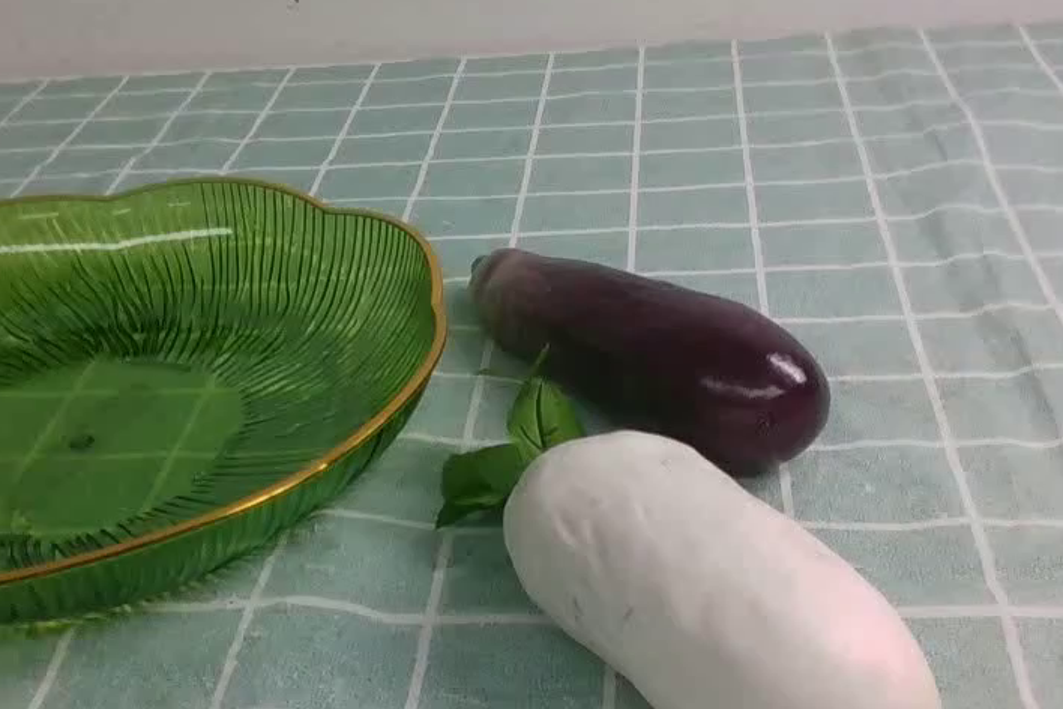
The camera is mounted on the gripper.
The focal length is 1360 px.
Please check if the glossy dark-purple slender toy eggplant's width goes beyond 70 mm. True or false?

False

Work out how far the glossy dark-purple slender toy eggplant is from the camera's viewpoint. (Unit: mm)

388 mm

